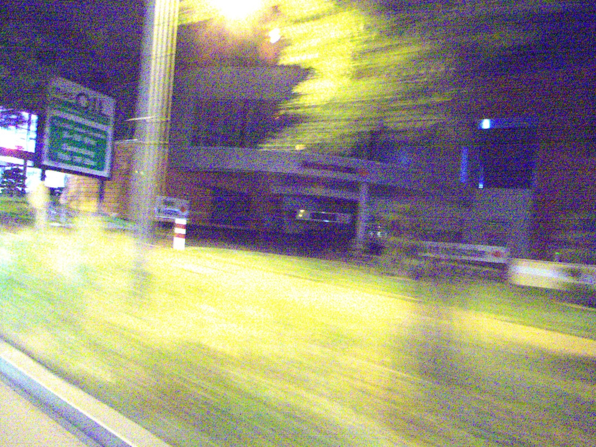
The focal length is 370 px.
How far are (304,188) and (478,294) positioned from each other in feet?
93.2

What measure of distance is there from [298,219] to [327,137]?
123 feet

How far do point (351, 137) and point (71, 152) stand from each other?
22.5 m

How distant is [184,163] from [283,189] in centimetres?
1309

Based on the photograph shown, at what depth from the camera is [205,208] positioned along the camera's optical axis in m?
30.4

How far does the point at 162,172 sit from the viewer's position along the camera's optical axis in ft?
87.6

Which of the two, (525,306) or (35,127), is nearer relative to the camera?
(525,306)

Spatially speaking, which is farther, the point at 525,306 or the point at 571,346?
the point at 525,306

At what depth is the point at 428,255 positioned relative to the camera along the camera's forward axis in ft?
9.13

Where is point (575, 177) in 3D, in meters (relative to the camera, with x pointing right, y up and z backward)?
(24.79, 4.01, -31.71)

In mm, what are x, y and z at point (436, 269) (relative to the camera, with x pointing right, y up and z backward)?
(1051, -336, -2731)

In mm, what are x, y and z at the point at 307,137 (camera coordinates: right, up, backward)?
(90, 728, -3245)

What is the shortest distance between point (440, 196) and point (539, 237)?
36709 millimetres

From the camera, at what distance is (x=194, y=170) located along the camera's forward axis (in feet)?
89.4

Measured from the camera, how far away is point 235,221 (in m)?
33.7

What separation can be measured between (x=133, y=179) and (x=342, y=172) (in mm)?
13791

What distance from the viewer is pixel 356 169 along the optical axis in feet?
82.7

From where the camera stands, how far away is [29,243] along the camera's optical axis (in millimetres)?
8190

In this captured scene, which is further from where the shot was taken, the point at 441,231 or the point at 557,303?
the point at 557,303

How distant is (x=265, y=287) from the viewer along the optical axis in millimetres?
7813

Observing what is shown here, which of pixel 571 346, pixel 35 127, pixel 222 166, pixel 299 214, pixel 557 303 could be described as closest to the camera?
pixel 571 346

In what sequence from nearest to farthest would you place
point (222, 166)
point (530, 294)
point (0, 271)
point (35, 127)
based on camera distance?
point (0, 271) → point (530, 294) → point (35, 127) → point (222, 166)

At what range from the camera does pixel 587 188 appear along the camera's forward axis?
3120 centimetres
